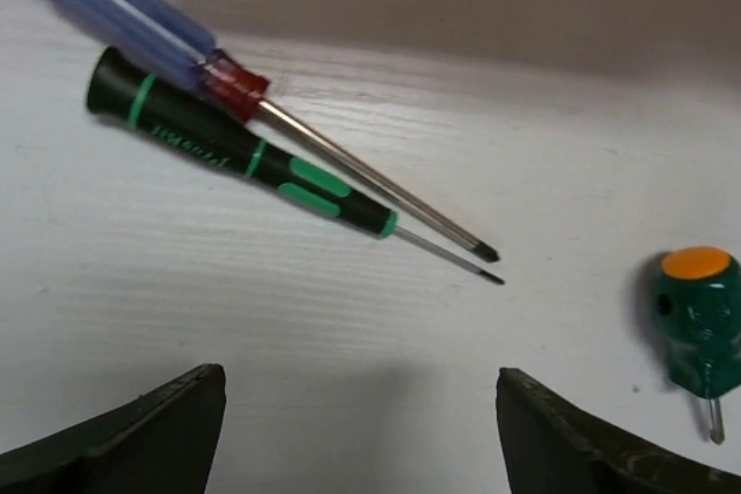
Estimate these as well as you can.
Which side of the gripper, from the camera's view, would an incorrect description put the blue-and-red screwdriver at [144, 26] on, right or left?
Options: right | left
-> right
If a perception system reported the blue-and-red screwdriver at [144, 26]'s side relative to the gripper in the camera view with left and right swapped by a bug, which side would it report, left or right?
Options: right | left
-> right
